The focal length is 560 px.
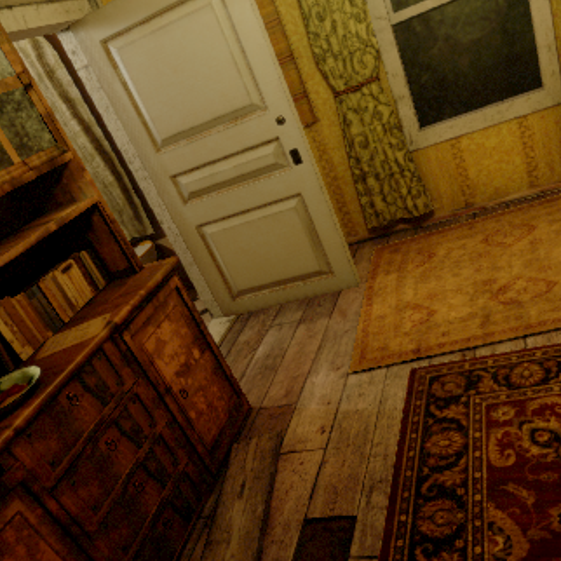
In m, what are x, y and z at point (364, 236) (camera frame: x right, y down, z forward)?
(0.71, -0.34, 4.63)

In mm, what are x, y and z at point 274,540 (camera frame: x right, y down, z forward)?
(-23, 1061, 2149)

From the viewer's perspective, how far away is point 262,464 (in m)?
2.54

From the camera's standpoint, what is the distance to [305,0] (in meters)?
3.87

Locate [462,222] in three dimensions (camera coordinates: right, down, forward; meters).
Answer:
(1.39, -0.42, 4.20)

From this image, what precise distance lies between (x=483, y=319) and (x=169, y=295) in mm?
1628

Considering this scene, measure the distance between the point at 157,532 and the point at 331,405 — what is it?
3.43ft

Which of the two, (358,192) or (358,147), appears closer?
(358,147)

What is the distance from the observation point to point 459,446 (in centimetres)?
217

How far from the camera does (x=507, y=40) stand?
379cm

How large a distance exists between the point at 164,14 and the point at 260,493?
8.88ft

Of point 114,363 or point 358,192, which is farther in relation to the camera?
point 358,192

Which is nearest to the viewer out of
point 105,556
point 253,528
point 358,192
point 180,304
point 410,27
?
point 105,556

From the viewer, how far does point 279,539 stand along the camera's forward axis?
214 cm

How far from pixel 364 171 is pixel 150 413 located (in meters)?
2.61

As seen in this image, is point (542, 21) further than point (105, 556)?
Yes

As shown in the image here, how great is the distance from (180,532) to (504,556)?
136 cm

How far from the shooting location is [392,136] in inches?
161

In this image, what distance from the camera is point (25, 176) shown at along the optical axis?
231 centimetres

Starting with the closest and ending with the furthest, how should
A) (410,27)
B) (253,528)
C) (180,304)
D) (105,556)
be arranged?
(105,556)
(253,528)
(180,304)
(410,27)

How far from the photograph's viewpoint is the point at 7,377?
2.08 metres

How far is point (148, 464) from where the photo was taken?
7.52 ft

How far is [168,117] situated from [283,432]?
2.12 m
